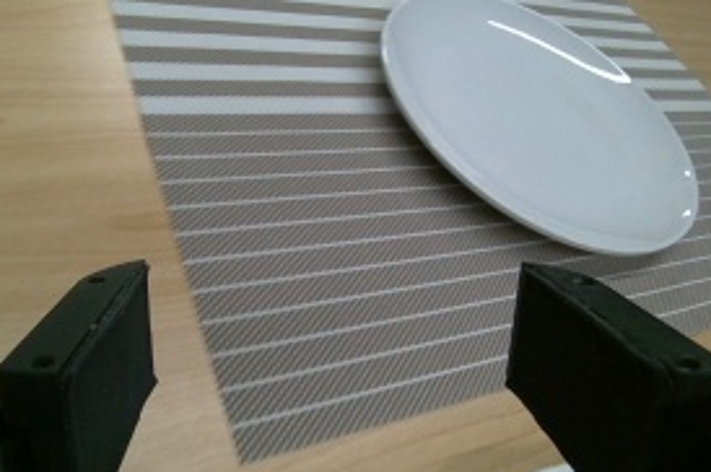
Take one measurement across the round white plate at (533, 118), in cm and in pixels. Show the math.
Physical size ≈ 19.7 cm
Edge pixels: (395, 11), (682, 234)
Size in pixels = sqrt((682 - 395)^2 + (234 - 11)^2) = 363 px
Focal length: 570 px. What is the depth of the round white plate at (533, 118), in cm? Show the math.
Distance = focal length * physical size / size in pixels = 570 * 19.7 / 363 = 30.9 cm
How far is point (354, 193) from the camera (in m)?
0.259
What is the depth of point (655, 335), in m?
0.074
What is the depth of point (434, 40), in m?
0.334
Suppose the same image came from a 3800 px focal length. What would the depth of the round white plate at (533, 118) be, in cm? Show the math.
Distance = focal length * physical size / size in pixels = 3800 * 19.7 / 363 = 206.2 cm
